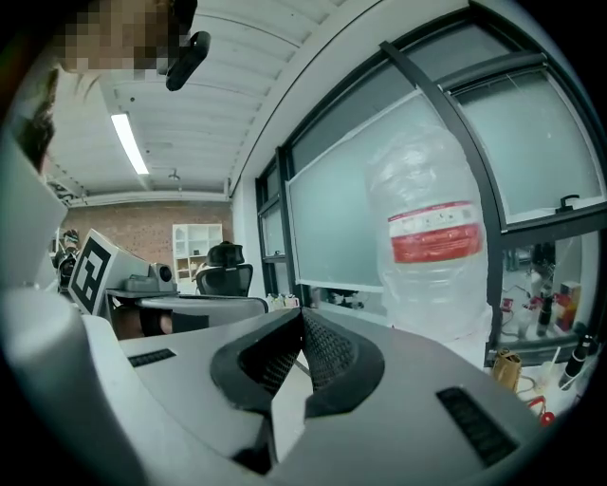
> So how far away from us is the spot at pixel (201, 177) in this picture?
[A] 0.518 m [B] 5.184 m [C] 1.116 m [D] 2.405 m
[D]
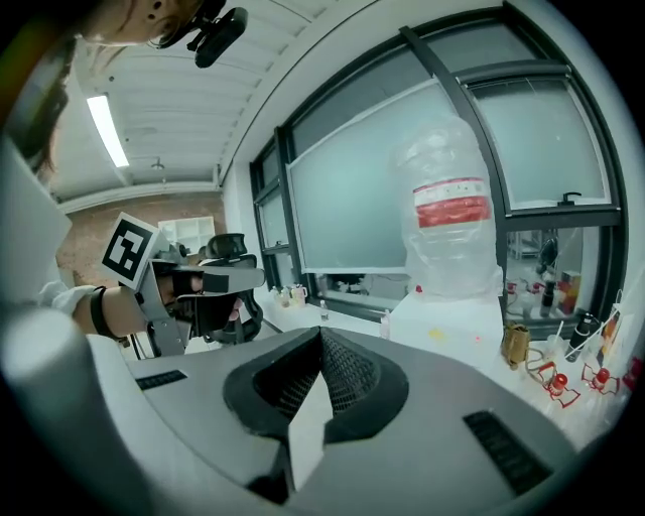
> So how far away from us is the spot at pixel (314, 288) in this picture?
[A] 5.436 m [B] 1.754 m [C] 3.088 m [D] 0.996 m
[B]
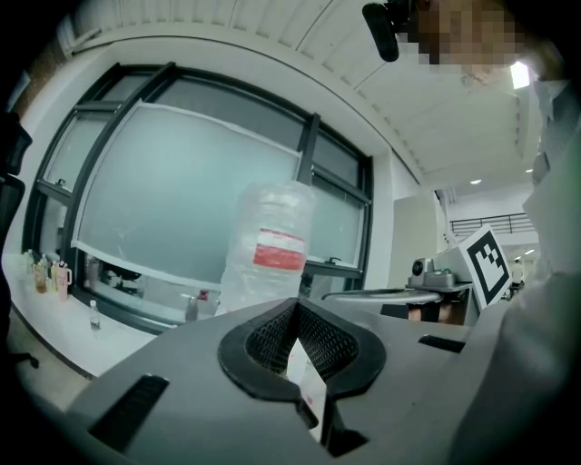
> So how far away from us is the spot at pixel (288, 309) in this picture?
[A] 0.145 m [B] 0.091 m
[B]
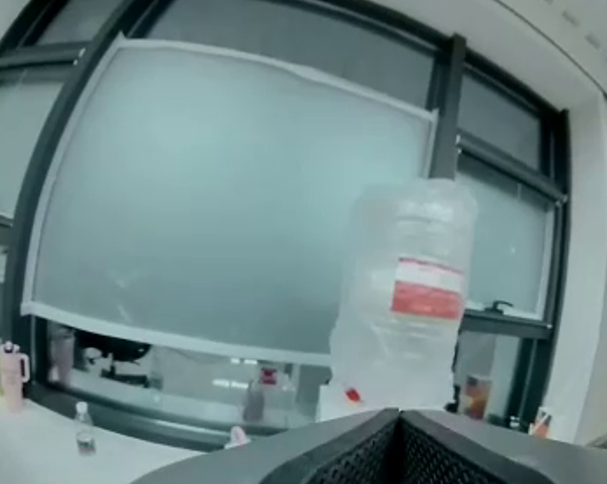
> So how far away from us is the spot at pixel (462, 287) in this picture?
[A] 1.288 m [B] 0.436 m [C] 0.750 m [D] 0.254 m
[B]
